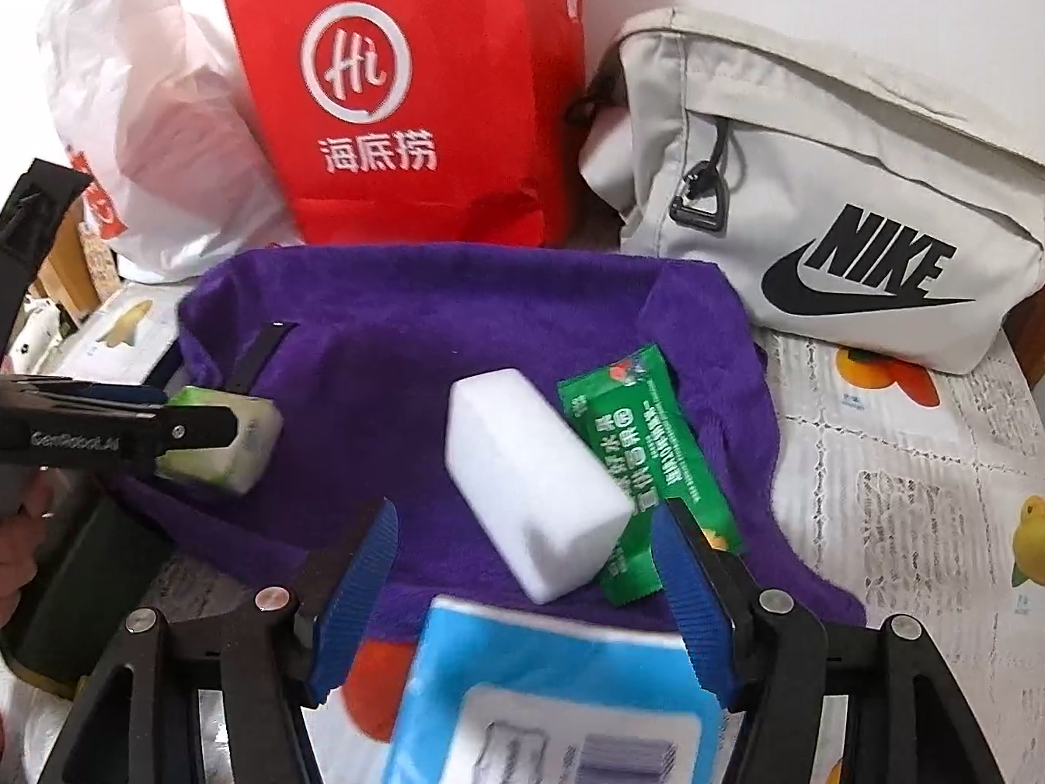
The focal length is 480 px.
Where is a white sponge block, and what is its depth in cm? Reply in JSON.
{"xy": [546, 503], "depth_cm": 15.3}
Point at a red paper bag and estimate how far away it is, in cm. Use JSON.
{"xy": [408, 29], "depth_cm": 21.3}
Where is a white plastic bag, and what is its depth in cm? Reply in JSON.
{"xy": [184, 191], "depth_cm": 29.5}
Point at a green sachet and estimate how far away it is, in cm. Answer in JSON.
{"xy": [624, 409], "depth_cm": 22.2}
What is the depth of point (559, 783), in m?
0.09
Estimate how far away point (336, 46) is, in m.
0.23
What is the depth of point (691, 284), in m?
0.24
